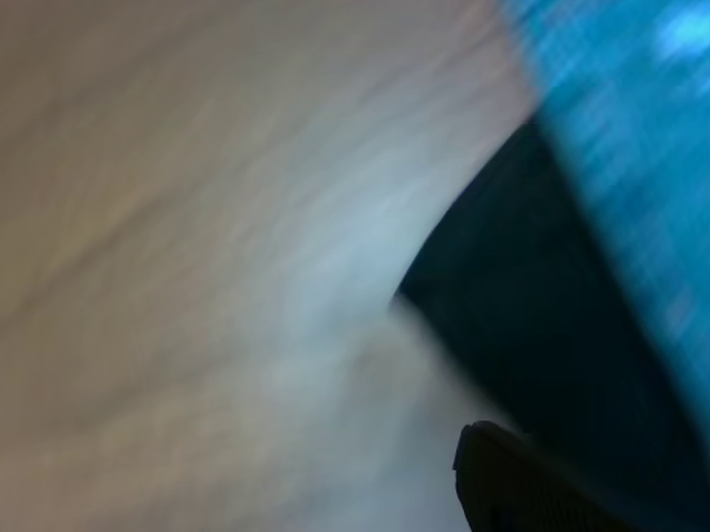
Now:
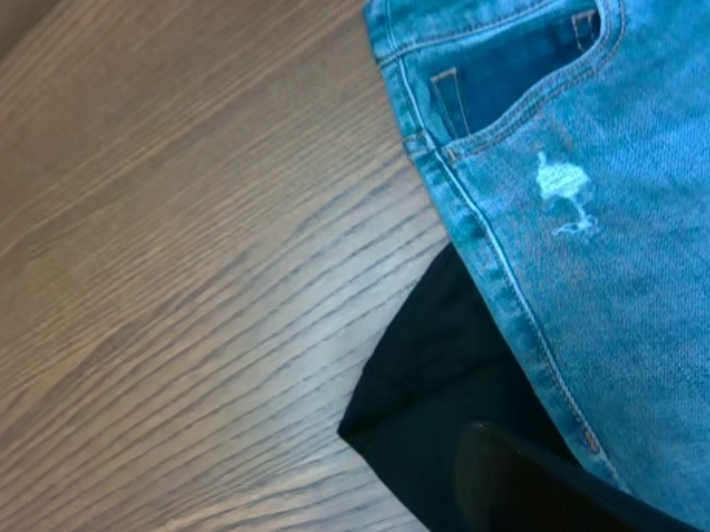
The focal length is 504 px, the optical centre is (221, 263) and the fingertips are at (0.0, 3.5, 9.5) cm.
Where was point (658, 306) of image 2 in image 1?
out of view
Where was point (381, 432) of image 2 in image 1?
[439, 301]
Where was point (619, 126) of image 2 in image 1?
out of view
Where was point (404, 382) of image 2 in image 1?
[472, 252]
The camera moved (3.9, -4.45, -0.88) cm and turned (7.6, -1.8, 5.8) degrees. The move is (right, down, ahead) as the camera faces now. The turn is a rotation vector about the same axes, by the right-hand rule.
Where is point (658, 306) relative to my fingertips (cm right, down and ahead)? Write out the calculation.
Match in image 1: out of view, so can't triangulate
Estimated depth ≈ 18.4 cm
Right of the camera ≈ 16.2 cm
Down from the camera ≈ 1.6 cm
From the fingertips = (right, down, depth) - fingertips = (16.2, 1.6, 18.4) - (0.0, 3.5, 9.5) = (16.2, -1.9, 8.9) cm
Is that point where the fingertips would close? no
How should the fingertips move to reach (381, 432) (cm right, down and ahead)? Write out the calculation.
Match in image 1: (439, 301)
Lens distortion: small
With the camera's turn undone = (439, 301) rotated by (-7.6, 1.8, -5.8) degrees = (468, 346)
Parallax in x = 468 - 381 = 87 px
Pixels from centre = 468 - 221 = 247 px
Depth = (focal length × move right - pixels from centre × move ahead) / parallax = (504 × 3.9 - 247 × (-0.88)) / 87 = (1965.6 - (-217.36)) / 87 = 2182.96 / 87 = 25.1 cm
Right of the camera = (x - centre x) × depth / focal length = (381 - 221) × 25.1 / 504 = 8.0 cm
Down from the camera = (y - centre y) × depth / focal length = (432 - 263) × 25.1 / 504 = 8.4 cm
From the fingertips = (right, down, depth) - fingertips = (8.0, 8.4, 25.1) - (0.0, 3.5, 9.5) = (8.0, 4.9, 15.6) cm
Is that point where the fingertips would close? no
